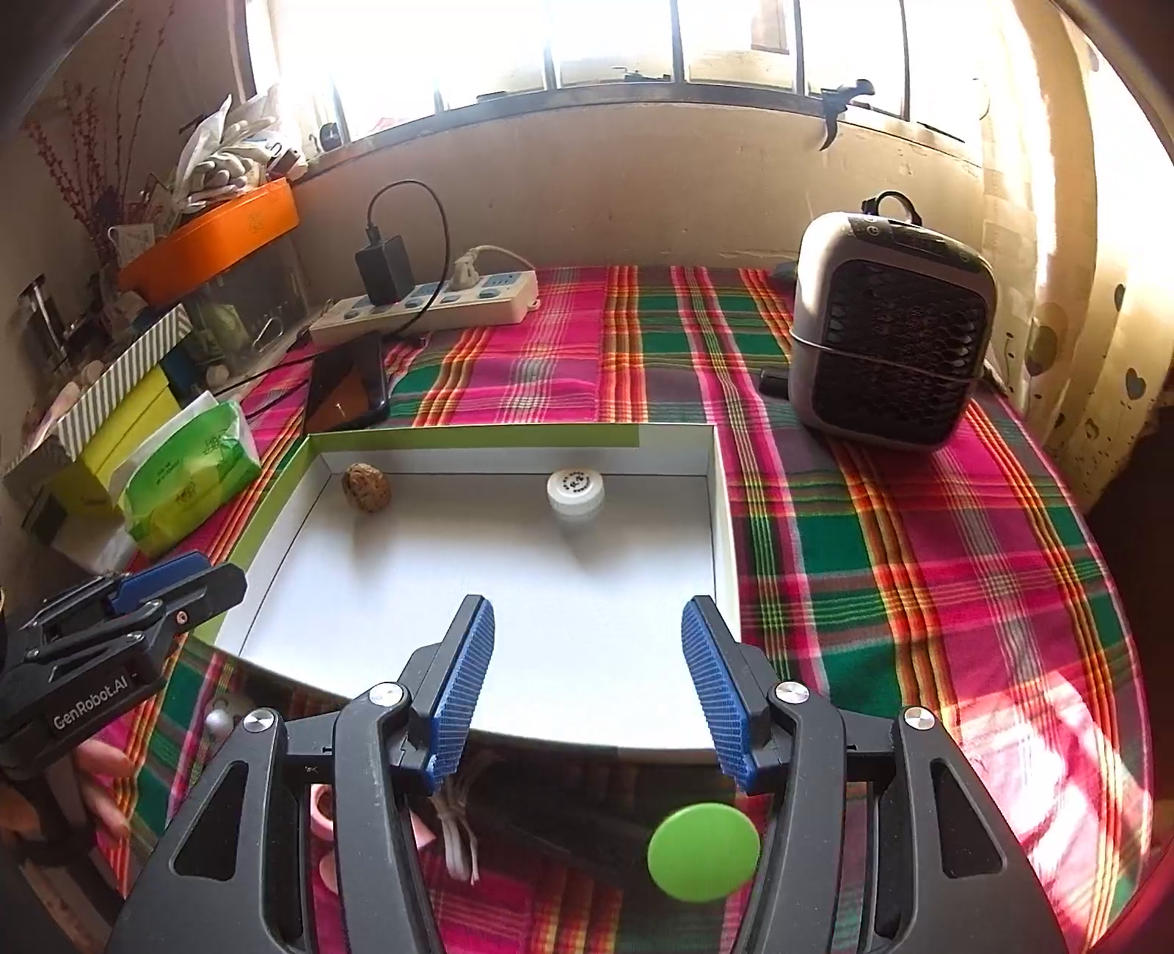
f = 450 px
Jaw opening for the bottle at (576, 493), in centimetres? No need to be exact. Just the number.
3
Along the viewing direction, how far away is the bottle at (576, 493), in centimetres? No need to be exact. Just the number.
21
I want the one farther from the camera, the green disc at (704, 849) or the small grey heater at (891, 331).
small grey heater
